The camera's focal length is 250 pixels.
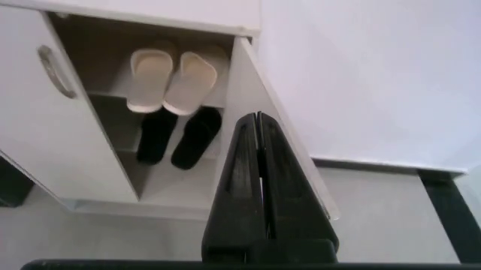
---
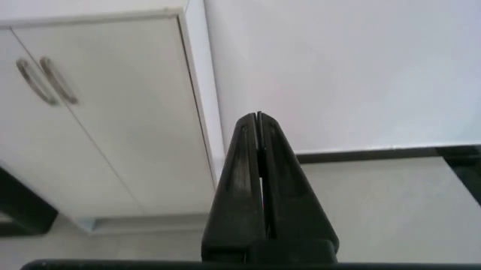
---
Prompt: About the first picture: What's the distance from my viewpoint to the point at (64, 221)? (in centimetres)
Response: 89.9 cm or so.

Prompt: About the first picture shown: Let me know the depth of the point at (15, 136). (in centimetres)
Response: Close to 56.4 cm.

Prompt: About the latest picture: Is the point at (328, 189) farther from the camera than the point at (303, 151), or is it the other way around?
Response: The point at (303, 151) sits farther back.

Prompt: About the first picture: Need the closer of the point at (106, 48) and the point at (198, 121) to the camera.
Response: The nearer one is the point at (106, 48).

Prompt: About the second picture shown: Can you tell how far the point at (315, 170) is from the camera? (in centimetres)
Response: Approximately 102.3 cm.

